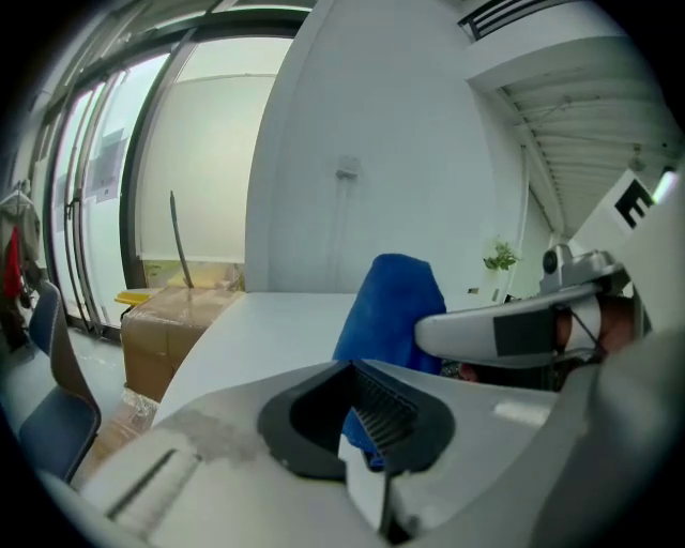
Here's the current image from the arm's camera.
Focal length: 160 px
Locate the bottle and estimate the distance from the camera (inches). no bottle in view
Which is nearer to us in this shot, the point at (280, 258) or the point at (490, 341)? the point at (490, 341)
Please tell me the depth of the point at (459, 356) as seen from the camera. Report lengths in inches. 3 inches
